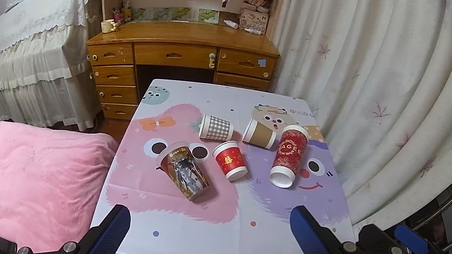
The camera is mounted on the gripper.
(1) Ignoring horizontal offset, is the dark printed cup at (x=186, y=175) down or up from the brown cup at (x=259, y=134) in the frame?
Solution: Down.
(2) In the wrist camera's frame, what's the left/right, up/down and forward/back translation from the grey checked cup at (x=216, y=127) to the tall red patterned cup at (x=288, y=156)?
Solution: 8.2 in right / 3.5 in down / 2.7 in back.
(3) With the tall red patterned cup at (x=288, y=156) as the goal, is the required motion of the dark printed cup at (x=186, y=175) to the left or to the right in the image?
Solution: Right.
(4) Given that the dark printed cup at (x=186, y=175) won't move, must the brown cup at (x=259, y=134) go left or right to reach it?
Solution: Left.
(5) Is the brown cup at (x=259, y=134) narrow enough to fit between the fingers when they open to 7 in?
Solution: Yes.
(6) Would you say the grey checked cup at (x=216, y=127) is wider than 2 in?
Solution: Yes.
